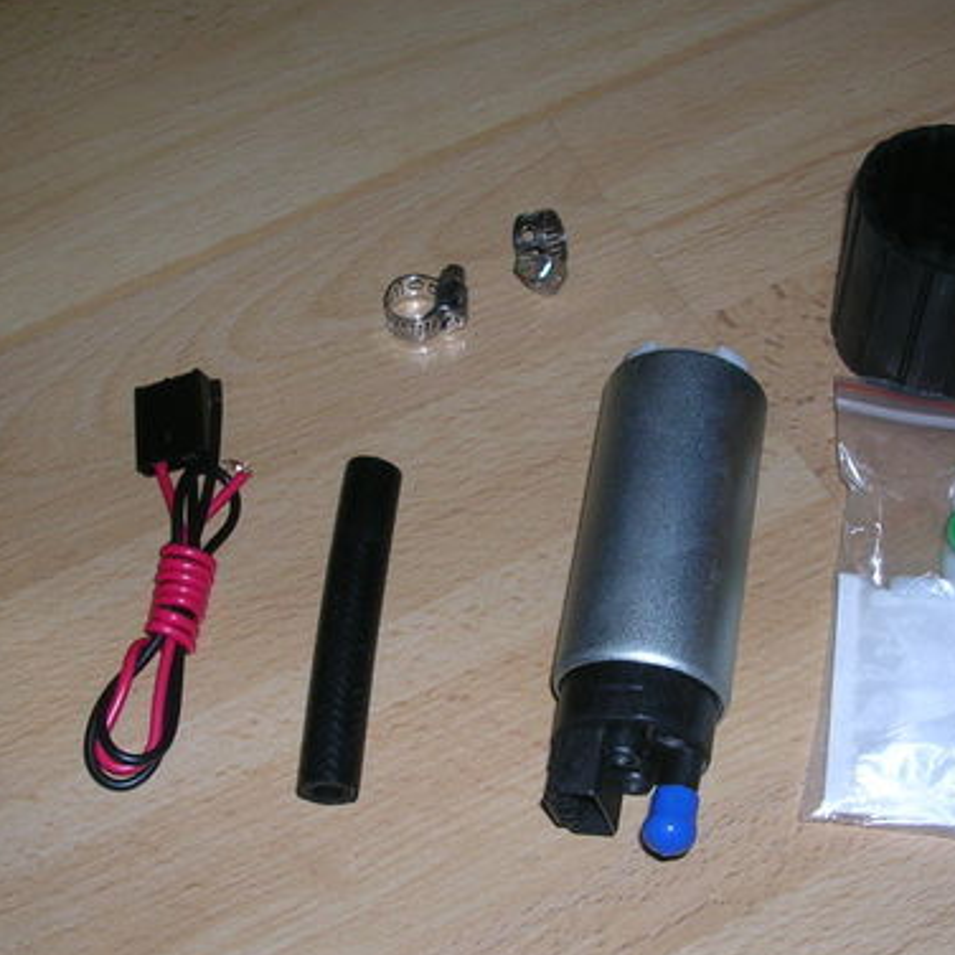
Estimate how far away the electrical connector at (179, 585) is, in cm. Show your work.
Opposite edges: (197, 370), (136, 789)
Actual size ~ 9.9 cm
Apparent size = sqrt((197 - 136)**2 + (789 - 370)**2) = 423 px
Focal length ~ 1780 px
Depth = focal length * actual size / apparent size = 1780 * 9.9 / 423 = 41.7 cm
